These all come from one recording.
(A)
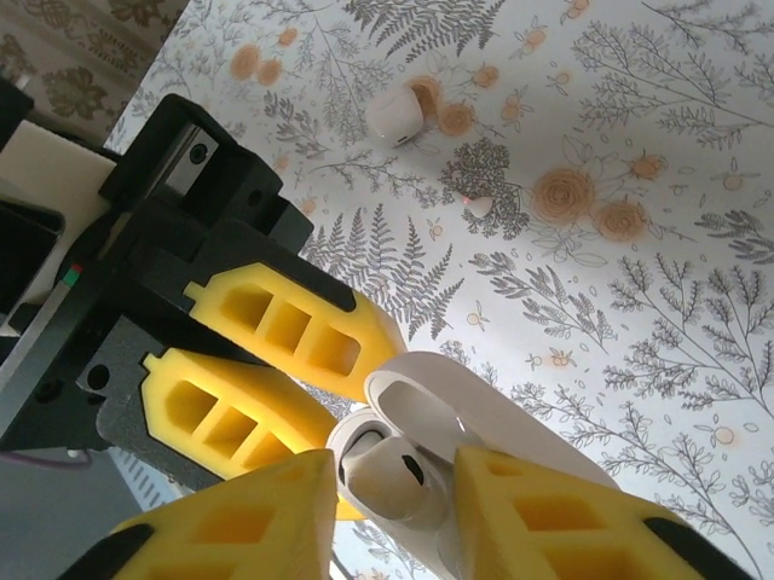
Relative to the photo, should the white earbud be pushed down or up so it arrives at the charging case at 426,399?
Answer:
down
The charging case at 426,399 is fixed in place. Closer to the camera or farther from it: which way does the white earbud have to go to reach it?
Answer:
closer
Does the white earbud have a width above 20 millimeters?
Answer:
yep
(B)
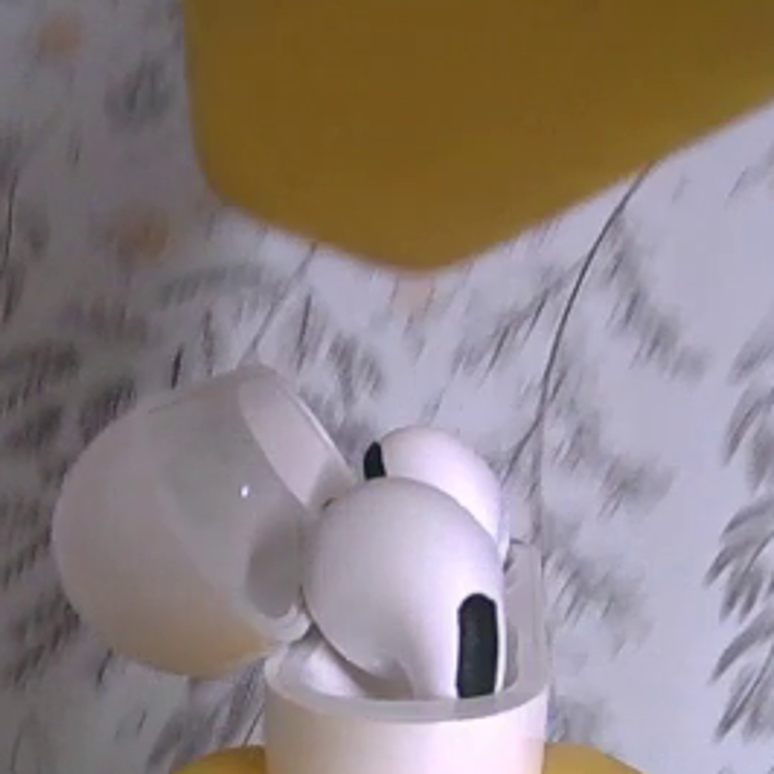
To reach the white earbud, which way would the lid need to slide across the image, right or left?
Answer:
right
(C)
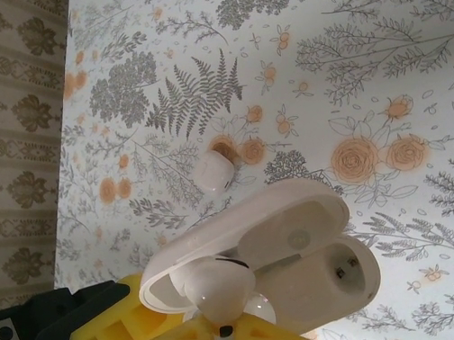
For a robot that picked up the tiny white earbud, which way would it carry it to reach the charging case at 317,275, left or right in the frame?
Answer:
right
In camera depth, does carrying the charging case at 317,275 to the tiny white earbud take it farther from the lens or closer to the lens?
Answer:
farther
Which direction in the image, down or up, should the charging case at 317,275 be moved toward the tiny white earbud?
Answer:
up
